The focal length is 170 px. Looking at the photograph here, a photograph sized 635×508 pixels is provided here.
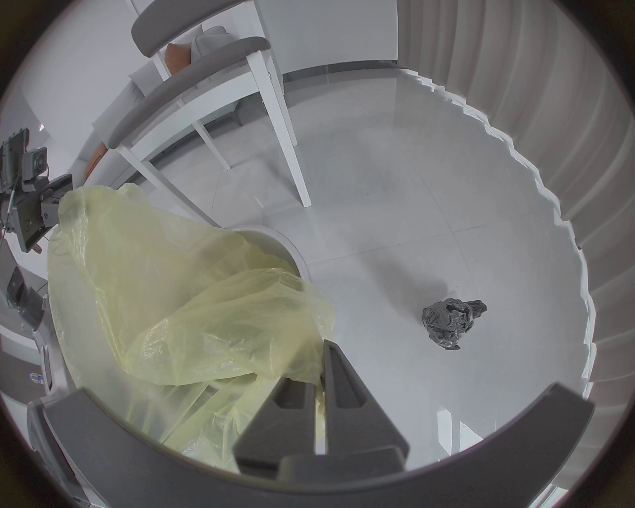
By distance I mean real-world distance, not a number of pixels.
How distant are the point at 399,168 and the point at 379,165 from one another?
0.233ft

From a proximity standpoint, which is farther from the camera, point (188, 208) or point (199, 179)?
point (199, 179)

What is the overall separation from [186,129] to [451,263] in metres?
1.51

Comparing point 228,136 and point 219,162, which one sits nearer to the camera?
point 219,162

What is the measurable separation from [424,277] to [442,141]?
0.65 metres

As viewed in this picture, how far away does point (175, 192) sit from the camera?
366 millimetres

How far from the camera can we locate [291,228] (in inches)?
20.30

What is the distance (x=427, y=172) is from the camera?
1.679 ft

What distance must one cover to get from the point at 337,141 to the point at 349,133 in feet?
0.27

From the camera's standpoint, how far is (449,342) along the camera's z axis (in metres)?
0.24

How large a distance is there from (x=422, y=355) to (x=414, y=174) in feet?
1.82

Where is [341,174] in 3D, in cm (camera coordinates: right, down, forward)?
(8.4, -28.3, 56.6)

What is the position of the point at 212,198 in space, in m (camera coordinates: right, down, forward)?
(-0.456, -0.245, 0.654)

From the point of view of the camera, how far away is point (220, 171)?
725 millimetres

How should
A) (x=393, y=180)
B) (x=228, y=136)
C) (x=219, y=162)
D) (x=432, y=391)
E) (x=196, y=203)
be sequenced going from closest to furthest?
(x=432, y=391) → (x=393, y=180) → (x=196, y=203) → (x=219, y=162) → (x=228, y=136)

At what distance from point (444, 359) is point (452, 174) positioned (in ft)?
1.97

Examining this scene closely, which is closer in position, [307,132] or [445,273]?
[445,273]

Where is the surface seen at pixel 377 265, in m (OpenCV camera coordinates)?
(0.153, 0.027, 0.427)

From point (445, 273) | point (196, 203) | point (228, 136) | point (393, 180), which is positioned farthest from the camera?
point (228, 136)

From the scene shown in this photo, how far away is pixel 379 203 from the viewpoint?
1.626 feet

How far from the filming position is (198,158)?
85.5cm

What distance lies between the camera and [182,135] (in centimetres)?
79.7

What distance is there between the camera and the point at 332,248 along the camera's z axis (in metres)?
0.47
